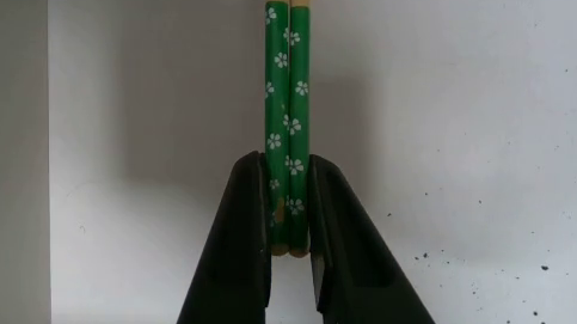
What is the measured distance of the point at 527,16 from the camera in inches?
5.47

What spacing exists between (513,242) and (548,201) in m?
0.02

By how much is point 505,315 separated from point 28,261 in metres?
0.19

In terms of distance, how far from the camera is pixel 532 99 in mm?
145

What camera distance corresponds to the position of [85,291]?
0.15 metres

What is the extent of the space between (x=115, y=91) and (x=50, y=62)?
26 millimetres

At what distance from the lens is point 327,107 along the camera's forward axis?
0.14 meters

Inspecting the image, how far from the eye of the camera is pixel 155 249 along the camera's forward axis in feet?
0.50

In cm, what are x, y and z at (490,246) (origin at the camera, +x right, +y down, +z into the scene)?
(7.8, 3.3, 15.5)

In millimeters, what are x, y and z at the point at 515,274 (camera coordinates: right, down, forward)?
(88, 44, 157)

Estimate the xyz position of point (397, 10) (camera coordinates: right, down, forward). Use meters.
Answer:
(0.037, -0.052, 0.139)

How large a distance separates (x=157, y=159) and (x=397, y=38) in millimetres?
98

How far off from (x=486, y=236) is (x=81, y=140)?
6.30 inches

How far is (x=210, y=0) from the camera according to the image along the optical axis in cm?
13.7

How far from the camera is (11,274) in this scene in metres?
0.13

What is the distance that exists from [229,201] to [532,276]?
129 millimetres

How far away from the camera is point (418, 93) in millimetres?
145

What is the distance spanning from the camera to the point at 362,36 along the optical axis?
0.460 ft
